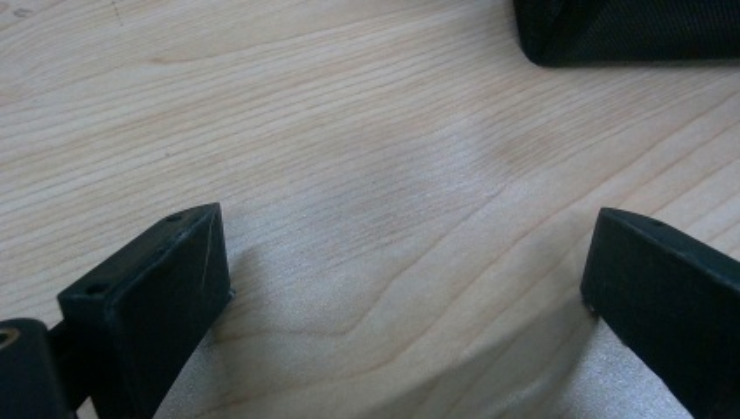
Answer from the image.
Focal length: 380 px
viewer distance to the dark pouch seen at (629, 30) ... 113 millimeters
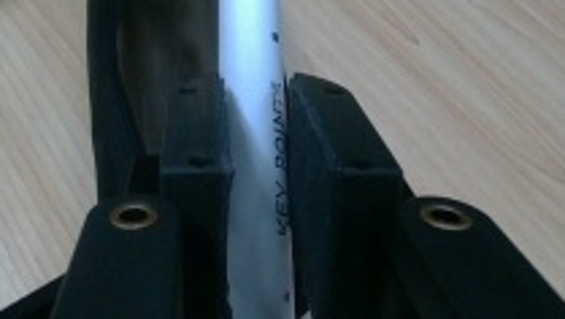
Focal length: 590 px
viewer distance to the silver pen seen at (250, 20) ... 115 millimeters
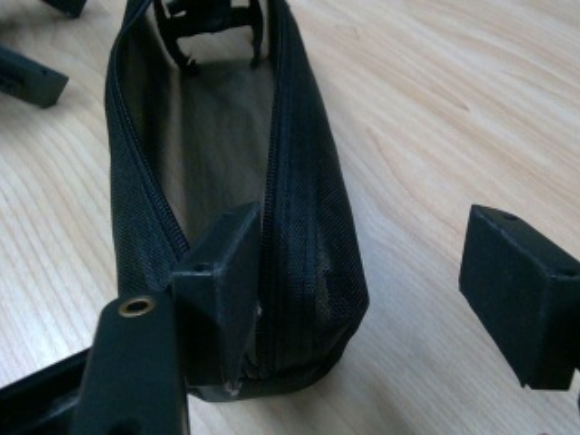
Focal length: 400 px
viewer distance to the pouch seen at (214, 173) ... 197 millimeters
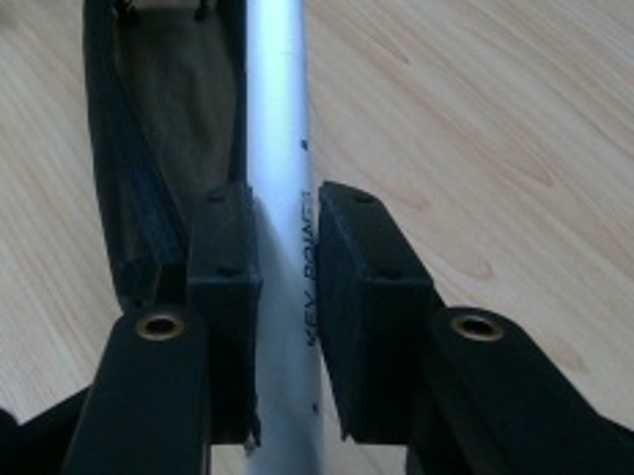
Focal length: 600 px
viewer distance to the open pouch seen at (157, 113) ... 289 millimeters
